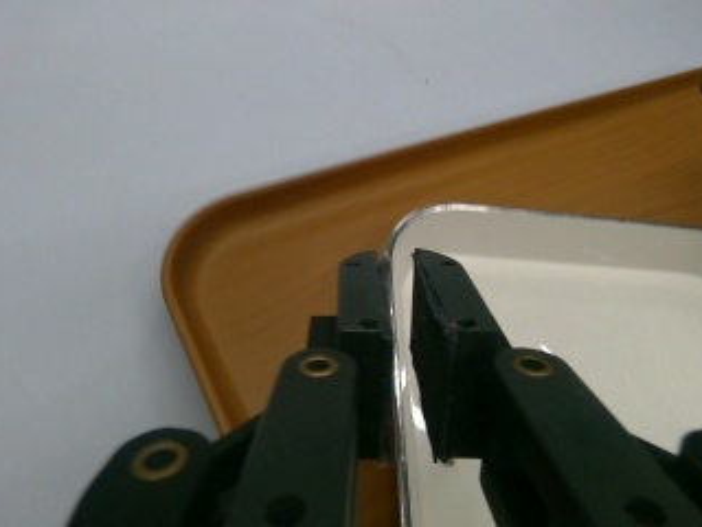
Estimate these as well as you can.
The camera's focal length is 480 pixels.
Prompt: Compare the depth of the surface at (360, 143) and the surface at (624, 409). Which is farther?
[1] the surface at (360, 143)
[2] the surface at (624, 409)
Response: 1

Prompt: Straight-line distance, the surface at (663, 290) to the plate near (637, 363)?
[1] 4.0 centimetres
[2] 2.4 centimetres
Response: 1

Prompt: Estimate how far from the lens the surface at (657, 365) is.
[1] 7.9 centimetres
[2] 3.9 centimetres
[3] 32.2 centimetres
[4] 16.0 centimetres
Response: 4

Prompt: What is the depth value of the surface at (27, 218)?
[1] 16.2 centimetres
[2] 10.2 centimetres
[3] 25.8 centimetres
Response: 1

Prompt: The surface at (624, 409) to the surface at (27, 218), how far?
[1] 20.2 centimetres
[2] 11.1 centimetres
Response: 1

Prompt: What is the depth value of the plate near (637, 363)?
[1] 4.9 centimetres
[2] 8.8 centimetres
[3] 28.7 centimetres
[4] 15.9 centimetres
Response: 4

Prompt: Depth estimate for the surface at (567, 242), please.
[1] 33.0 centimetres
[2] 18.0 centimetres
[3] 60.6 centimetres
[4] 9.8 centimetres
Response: 2

